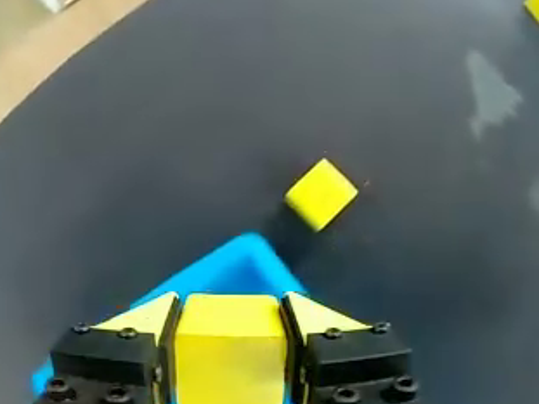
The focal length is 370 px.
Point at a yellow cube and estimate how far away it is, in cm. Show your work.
Pixel: (323, 191)
Endpoints: (300, 215), (341, 173)
Span in pixels = sqrt((341 - 300)**2 + (215 - 173)**2) = 59 px
True span ~ 3.6 cm
Depth = focal length * true span / span in pixels = 370 * 3.6 / 59 = 22.6 cm
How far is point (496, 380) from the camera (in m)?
0.177
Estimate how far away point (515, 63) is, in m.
0.235
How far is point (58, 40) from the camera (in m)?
1.264
